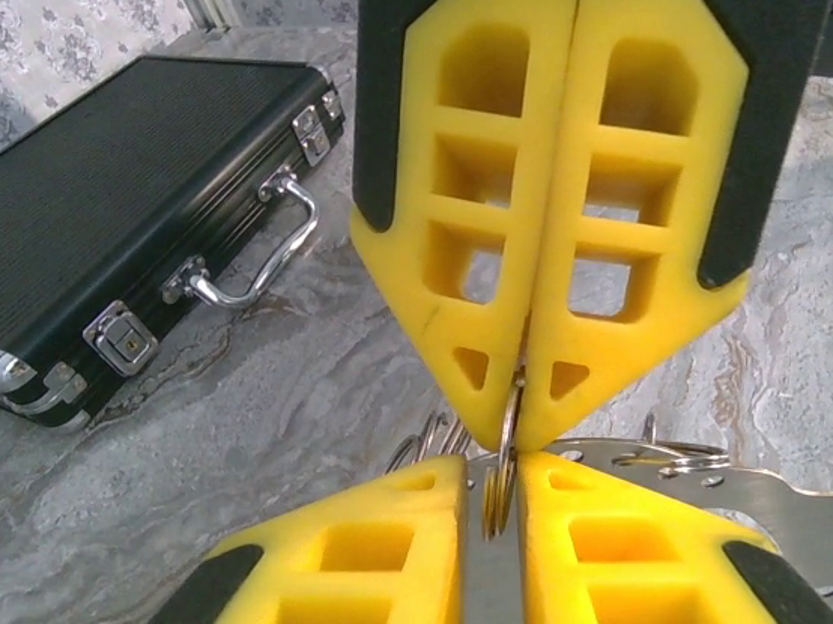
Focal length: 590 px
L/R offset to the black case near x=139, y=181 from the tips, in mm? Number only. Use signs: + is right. -220
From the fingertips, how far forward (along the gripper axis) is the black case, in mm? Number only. 286
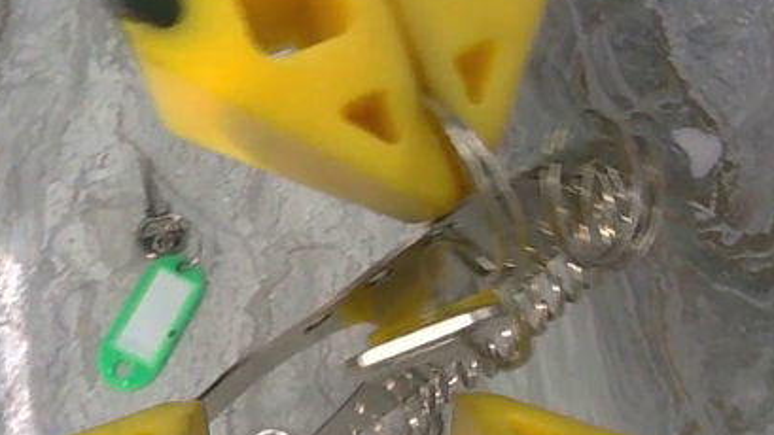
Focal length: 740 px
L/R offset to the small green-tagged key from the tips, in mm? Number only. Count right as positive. -62
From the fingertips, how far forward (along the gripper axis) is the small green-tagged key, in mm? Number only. 130
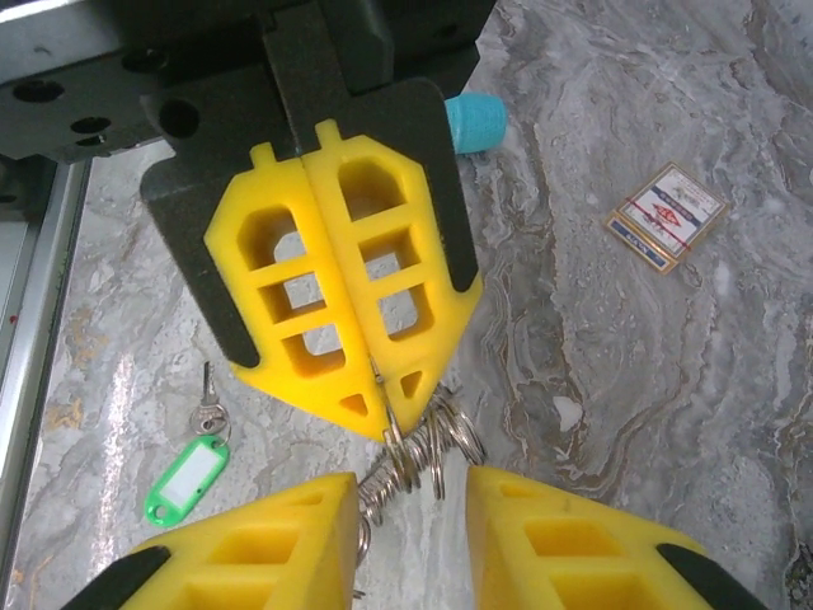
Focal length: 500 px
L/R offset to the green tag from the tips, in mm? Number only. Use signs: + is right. -113
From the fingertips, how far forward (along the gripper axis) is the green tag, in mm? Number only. 119
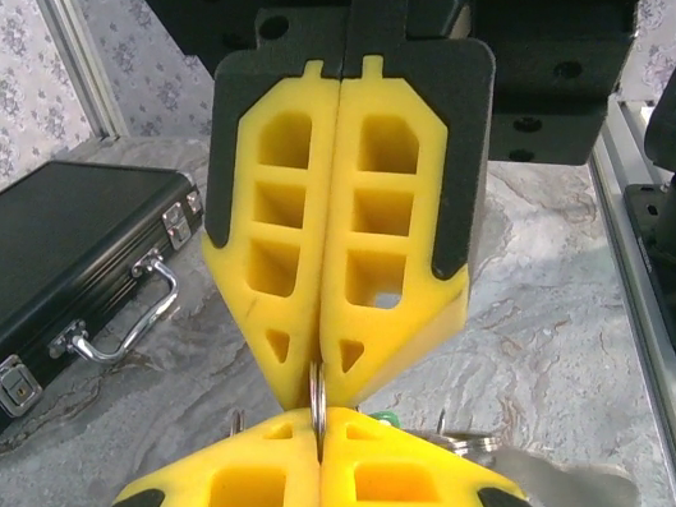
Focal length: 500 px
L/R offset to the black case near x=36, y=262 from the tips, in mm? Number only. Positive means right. -225
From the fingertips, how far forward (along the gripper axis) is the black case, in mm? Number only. 286
